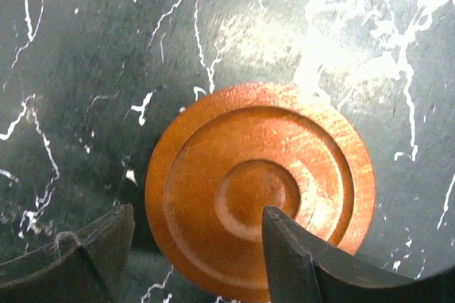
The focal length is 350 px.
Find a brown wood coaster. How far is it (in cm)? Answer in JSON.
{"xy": [260, 148], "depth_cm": 16.1}
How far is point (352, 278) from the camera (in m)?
0.072
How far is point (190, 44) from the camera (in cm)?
16.2
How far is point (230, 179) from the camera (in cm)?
16.8
